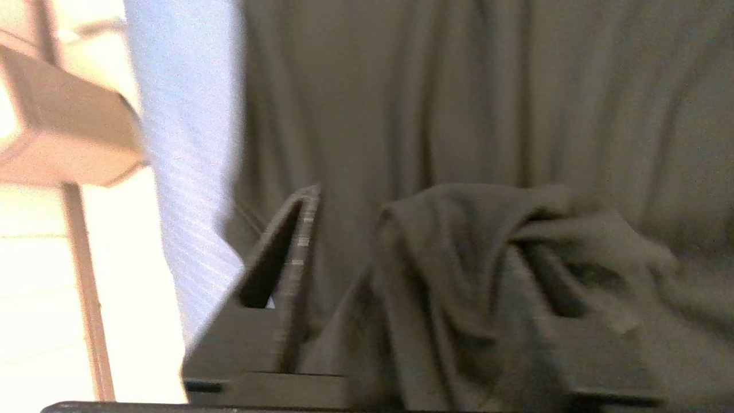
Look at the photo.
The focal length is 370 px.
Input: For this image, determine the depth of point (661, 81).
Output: 131 mm
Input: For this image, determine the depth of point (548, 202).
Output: 102 mm
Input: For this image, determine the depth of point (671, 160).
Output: 106 mm
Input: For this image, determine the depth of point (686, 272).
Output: 109 mm
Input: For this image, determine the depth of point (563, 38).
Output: 156 mm
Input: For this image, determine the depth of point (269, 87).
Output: 193 mm
